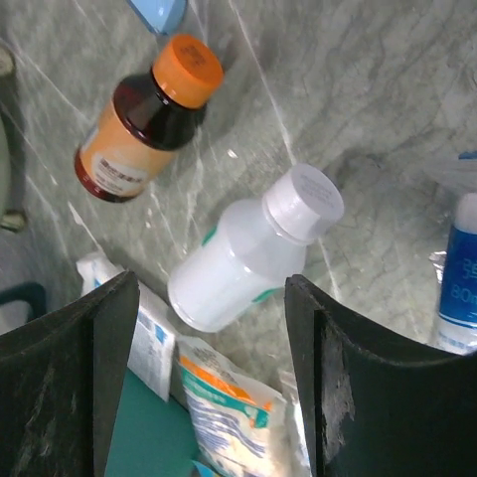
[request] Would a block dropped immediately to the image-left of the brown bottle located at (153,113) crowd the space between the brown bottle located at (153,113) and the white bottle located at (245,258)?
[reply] No
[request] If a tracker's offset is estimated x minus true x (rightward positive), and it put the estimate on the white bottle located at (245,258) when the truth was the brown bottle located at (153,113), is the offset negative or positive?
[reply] Positive
